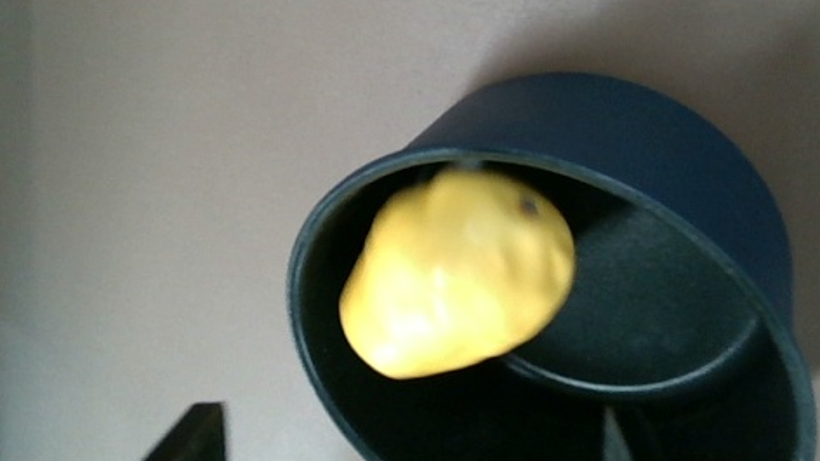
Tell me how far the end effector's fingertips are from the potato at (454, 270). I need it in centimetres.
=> 5.7 cm
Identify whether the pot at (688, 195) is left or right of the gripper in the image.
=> Right
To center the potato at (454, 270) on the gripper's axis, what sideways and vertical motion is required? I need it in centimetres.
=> 0.7 cm to the right, 2.5 cm up
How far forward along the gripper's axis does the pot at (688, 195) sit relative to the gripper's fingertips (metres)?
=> 0.019 m
